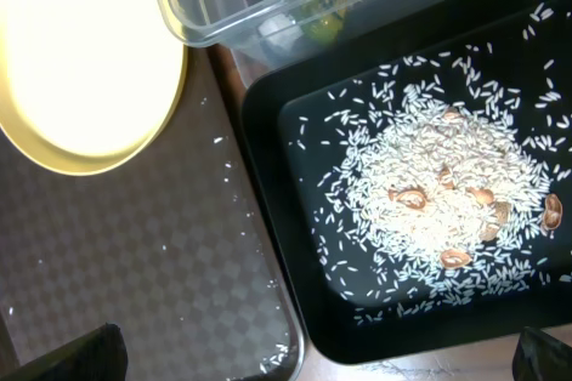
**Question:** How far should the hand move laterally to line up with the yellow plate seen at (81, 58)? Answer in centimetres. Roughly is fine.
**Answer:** Left by 19 cm.

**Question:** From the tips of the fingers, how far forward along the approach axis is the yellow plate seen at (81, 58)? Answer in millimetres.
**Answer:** 259 mm.

